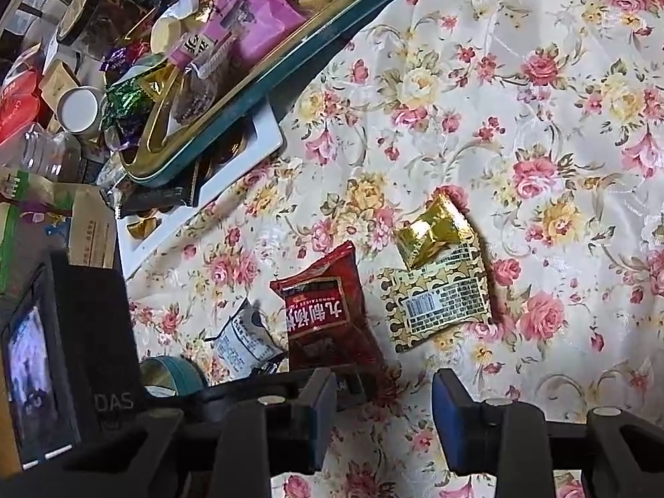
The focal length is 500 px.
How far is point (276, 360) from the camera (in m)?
0.35
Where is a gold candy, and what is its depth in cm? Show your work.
Location: (440, 227)
Opposite edges: (397, 245), (462, 214)
Span in the image = sqrt((462 - 397)^2 + (245 - 214)^2) = 72 px
True span ≈ 4.6 cm
Depth = focal length * true span / span in the image = 500 * 4.6 / 72 = 31.9 cm
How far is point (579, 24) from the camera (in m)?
0.28
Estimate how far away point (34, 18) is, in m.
2.06
